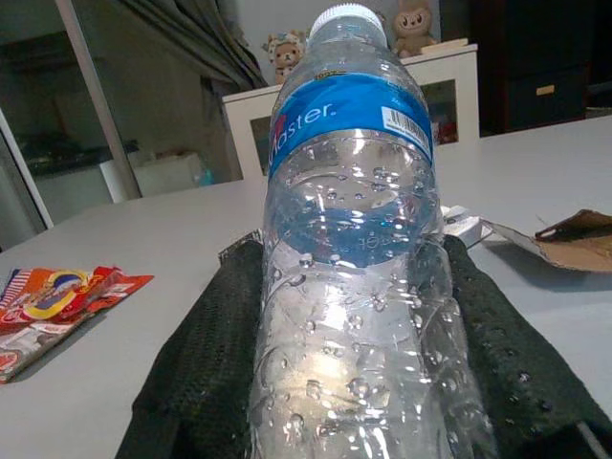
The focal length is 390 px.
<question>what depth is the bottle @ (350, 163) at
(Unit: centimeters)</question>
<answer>8.1cm</answer>
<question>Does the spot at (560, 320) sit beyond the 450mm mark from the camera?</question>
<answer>No</answer>
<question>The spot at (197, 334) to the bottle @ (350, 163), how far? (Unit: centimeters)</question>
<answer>4.5cm</answer>
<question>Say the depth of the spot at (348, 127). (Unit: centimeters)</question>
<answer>8.4cm</answer>
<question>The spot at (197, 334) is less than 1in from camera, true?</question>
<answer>No</answer>
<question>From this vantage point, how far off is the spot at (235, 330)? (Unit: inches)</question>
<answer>2.6in</answer>
